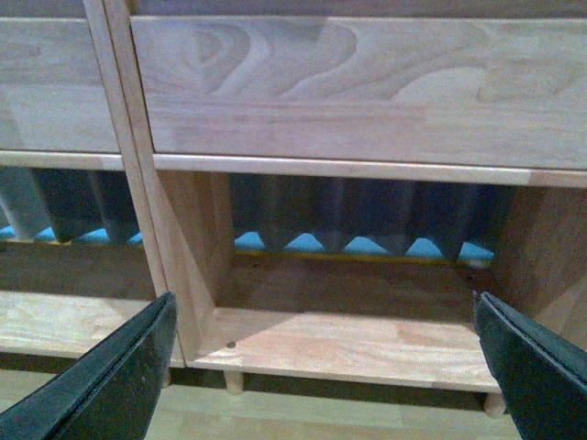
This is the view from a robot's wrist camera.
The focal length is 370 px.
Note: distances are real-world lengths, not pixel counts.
1. Any idea how far pixel x=293, y=403 is from pixel x=282, y=164?
52.2 centimetres
2. Is it more than 30 centimetres from the camera to pixel x=293, y=403?
yes
3. Which is nearer to us in this shot, pixel x=179, y=402 or pixel x=282, y=164?
pixel x=282, y=164
